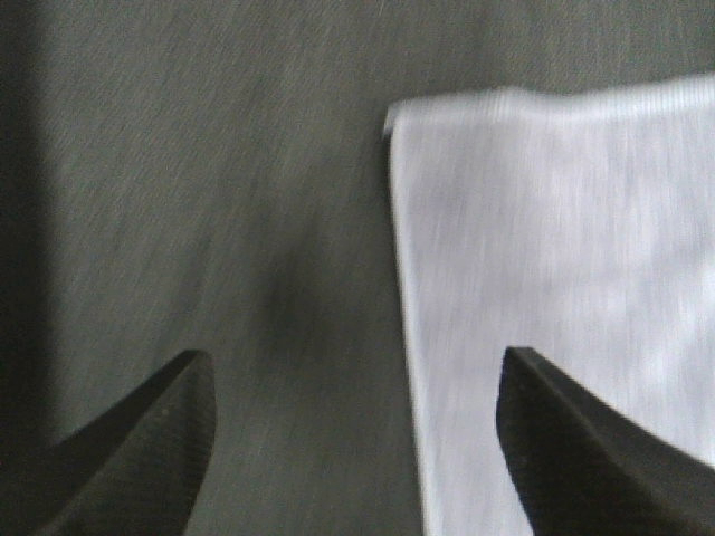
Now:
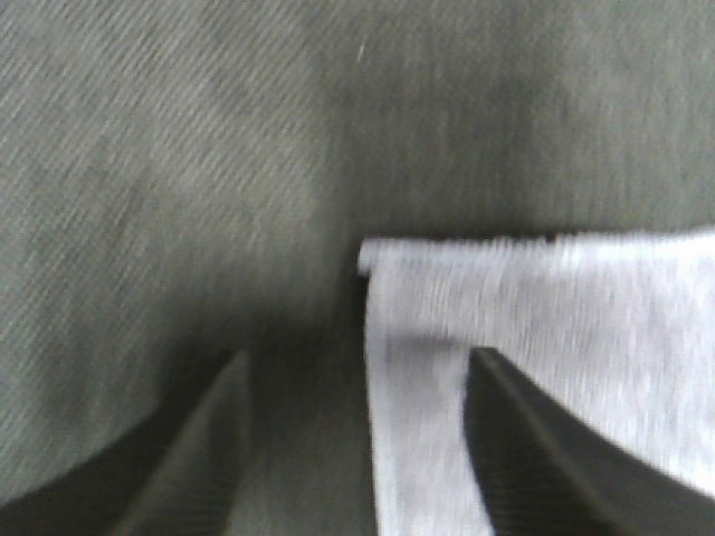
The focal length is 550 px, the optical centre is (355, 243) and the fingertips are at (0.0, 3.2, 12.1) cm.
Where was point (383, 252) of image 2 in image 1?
[401, 114]
